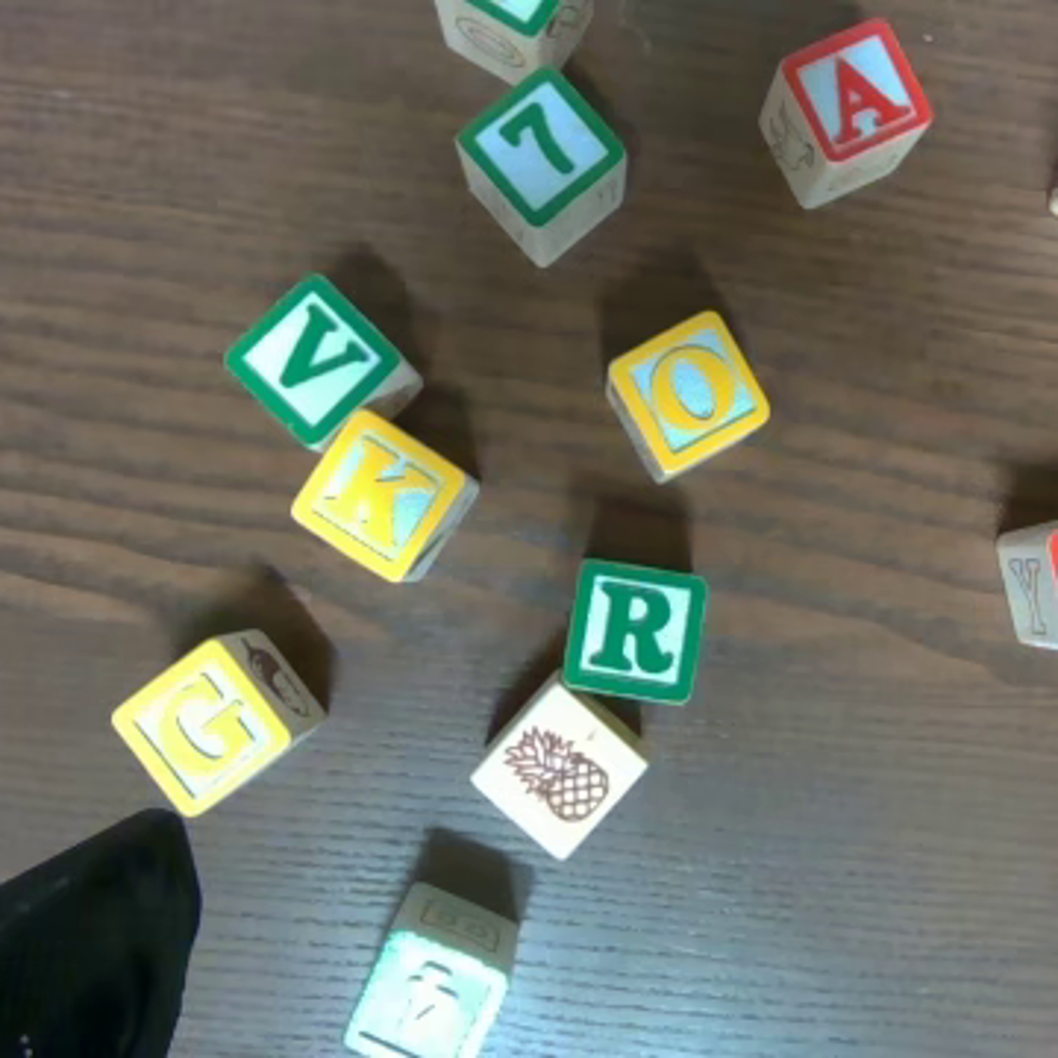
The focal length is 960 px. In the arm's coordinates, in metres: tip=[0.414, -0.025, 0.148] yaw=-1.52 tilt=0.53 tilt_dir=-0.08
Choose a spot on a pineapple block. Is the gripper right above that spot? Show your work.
Pineapple block: at (565, 762)
Where the gripper would land: (599, 713)
Offset right in the picture: about -0.008 m
Offset up in the picture: about -0.012 m
Picture right, in the arm's axes = (cos(yaw), sin(yaw)) = (cos(-1.52), sin(-1.52)) = (0.051, -0.999)
Picture up, in the arm's axes = (-sin(yaw), cos(yaw)) = (0.999, 0.051)
Move = offset right * picture right + offset up * picture up = -0.008 * (0.051, -0.999) + (-0.012) * (0.999, 0.051) = (-0.012, 0.007) m
New position = tip + move = (0.414, -0.025) + (-0.012, 0.007) = (0.402, -0.018) m
Length of the move = sqrt((-0.012)^2 + 0.007^2) = 0.014 m
Lined up (within 0.02 m)? 0.014 < 0.02, so yes
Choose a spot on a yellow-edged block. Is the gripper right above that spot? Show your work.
Yellow-edged block: at (383, 501)
Where the gripper would land: (599, 713)
Offset right in the picture: about -0.051 m
Offset up in the picture: about 0.048 m
Picture right, in the arm's axes = (cos(yaw), sin(yaw)) = (cos(-1.52), sin(-1.52)) = (0.051, -0.999)
Picture up, in the arm's axes = (-sin(yaw), cos(yaw)) = (0.999, 0.051)
Move = offset right * picture right + offset up * picture up = -0.051 * (0.051, -0.999) + 0.048 * (0.999, 0.051) = (0.045, 0.053) m
New position = tip + move = (0.414, -0.025) + (0.045, 0.053) = (0.459, 0.028) m
Length of the move = sqrt(0.045^2 + 0.053^2) = 0.070 m
Lined up (within 0.02 m)? 0.070 >= 0.02, so no
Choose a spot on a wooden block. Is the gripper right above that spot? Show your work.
Wooden block: at (213, 721)
Where the gripper would land: (599, 713)
Offset right in the picture: about -0.087 m
Offset up in the picture: about -0.003 m
Picture right, in the arm's axes = (cos(yaw), sin(yaw)) = (cos(-1.52), sin(-1.52)) = (0.051, -0.999)
Picture up, in the arm's axes = (-sin(yaw), cos(yaw)) = (0.999, 0.051)
Move = offset right * picture right + offset up * picture up = -0.087 * (0.051, -0.999) + (-0.003) * (0.999, 0.051) = (-0.007, 0.087) m
New position = tip + move = (0.414, -0.025) + (-0.007, 0.087) = (0.407, 0.062) m
Length of the move = sqrt((-0.007)^2 + 0.087^2) = 0.087 m
Lined up (within 0.02 m)? 0.087 >= 0.02, so no
